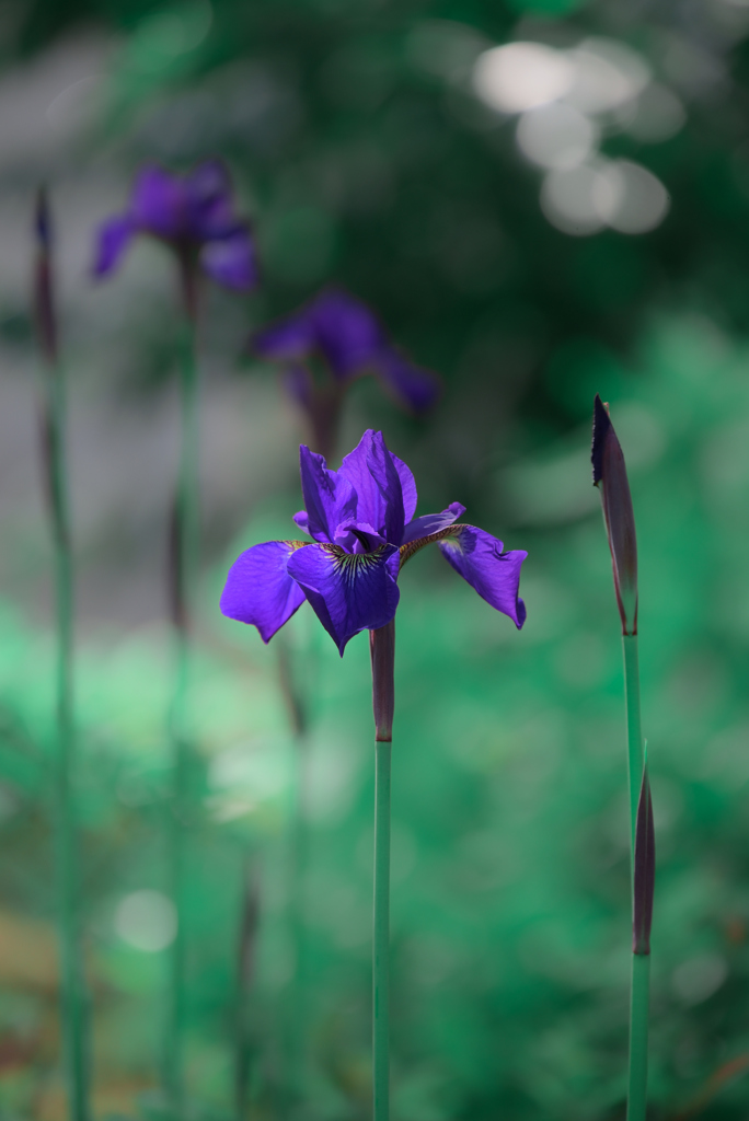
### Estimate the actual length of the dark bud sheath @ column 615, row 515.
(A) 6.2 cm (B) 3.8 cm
A

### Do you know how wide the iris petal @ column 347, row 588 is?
2.7 cm

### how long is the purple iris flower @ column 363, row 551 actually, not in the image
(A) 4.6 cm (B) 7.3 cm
B

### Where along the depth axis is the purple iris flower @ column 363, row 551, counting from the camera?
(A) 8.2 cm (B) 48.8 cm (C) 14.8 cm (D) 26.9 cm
D

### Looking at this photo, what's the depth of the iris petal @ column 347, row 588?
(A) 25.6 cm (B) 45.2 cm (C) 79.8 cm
A

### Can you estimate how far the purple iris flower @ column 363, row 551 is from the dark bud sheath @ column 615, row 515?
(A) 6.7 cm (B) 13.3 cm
A

